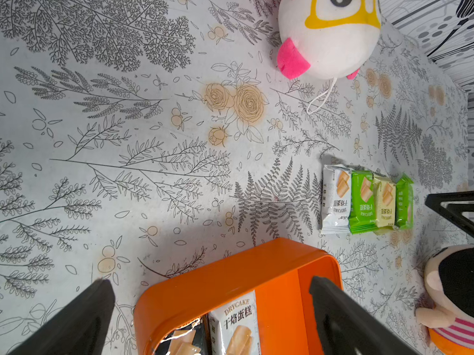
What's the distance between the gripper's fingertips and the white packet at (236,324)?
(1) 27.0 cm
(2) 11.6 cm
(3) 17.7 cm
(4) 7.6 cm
(2)
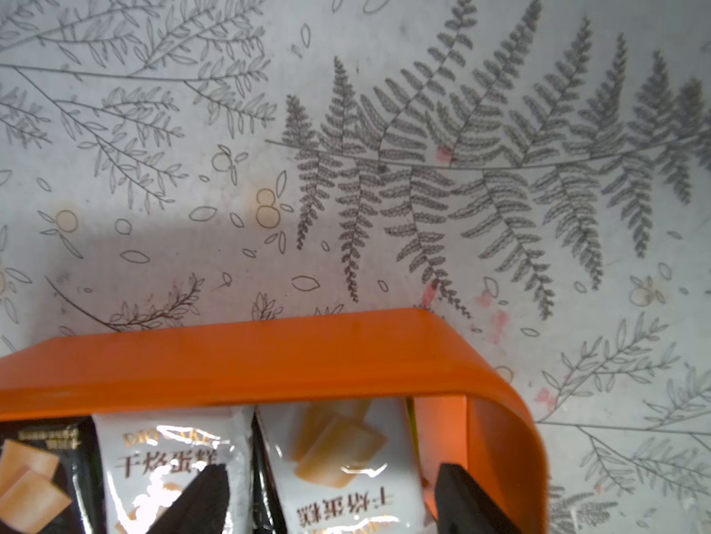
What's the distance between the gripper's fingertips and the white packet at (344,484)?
1.2 cm
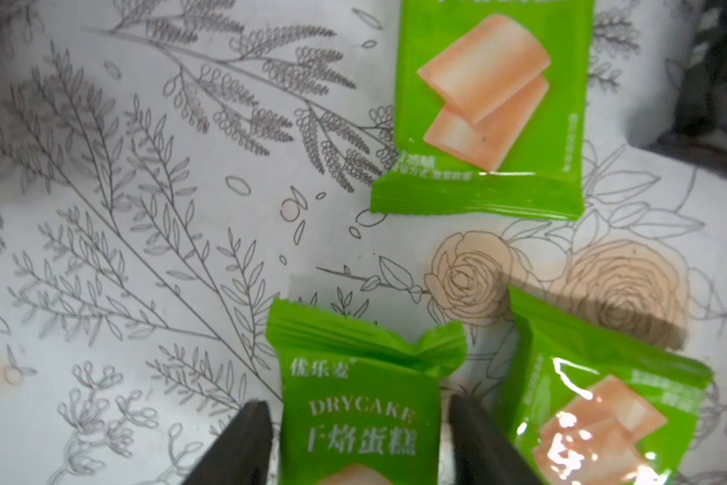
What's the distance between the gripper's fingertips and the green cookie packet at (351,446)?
1.0 cm
